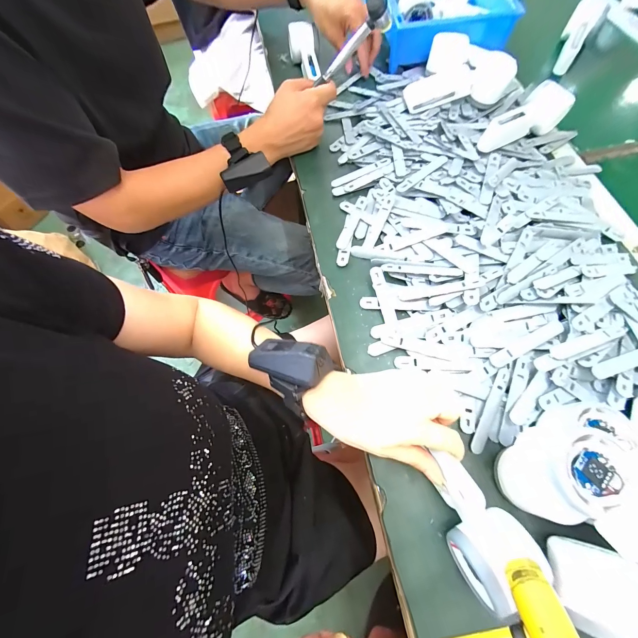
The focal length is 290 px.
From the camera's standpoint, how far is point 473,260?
362 mm

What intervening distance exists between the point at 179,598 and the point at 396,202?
1.478ft

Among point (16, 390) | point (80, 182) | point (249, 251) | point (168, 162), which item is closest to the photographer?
point (16, 390)

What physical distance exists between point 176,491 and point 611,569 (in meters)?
0.346

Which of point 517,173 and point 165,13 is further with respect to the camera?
point 165,13

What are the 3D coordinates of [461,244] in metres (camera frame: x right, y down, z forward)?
(0.184, -0.095, 0.372)

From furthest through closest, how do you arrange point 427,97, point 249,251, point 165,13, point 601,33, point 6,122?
point 165,13 > point 601,33 > point 249,251 > point 427,97 > point 6,122

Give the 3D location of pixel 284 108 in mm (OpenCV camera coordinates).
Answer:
(-52, -319, 438)

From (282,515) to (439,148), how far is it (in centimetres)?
56.8

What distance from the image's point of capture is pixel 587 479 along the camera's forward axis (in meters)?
0.200

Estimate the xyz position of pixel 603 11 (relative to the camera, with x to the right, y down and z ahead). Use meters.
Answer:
(0.545, -0.588, 0.555)

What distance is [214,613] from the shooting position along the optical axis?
0.600 ft

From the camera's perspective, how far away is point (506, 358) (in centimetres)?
31.7

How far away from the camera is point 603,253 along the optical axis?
1.245ft

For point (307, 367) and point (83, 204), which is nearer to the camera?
point (307, 367)

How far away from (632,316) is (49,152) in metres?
0.691

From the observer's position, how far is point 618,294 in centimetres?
34.0

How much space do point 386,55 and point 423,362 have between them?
2.026 feet

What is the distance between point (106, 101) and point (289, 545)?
2.120ft

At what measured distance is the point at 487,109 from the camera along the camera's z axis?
1.607 ft

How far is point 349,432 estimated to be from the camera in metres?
0.247

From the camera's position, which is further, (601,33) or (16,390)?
(601,33)

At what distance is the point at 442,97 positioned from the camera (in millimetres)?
474
